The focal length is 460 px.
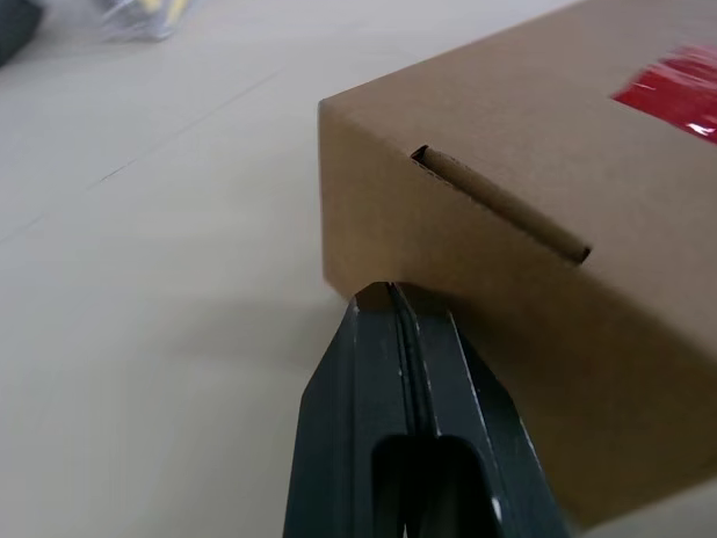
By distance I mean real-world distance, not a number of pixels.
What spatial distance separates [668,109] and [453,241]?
2.23 inches

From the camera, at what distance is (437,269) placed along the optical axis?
84 mm

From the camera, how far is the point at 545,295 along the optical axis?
0.223ft

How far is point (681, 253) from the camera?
0.065 m

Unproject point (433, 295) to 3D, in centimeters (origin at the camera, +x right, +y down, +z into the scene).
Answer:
(1.4, 0.5, 8.6)

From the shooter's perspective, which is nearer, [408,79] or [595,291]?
[595,291]

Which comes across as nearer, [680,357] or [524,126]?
[680,357]

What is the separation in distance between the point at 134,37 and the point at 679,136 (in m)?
0.309

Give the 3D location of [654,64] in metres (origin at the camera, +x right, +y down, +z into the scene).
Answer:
(0.070, -0.048, 0.106)

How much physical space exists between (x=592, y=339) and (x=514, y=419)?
0.017m

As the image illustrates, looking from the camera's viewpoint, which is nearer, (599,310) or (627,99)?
(599,310)

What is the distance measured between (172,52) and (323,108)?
0.230m

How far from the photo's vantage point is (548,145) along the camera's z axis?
0.082m

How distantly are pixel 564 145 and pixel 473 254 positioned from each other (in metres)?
0.028

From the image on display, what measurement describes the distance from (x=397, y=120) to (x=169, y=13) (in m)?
0.263

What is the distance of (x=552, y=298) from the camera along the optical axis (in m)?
0.067

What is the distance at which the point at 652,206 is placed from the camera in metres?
0.071

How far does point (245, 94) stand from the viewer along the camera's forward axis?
234mm

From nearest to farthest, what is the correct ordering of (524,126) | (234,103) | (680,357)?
(680,357)
(524,126)
(234,103)

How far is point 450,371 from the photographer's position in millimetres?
65

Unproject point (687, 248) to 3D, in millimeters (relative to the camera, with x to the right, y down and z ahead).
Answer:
(48, -3, 65)

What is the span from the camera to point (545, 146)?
82mm

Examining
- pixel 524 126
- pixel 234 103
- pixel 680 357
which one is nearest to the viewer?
pixel 680 357
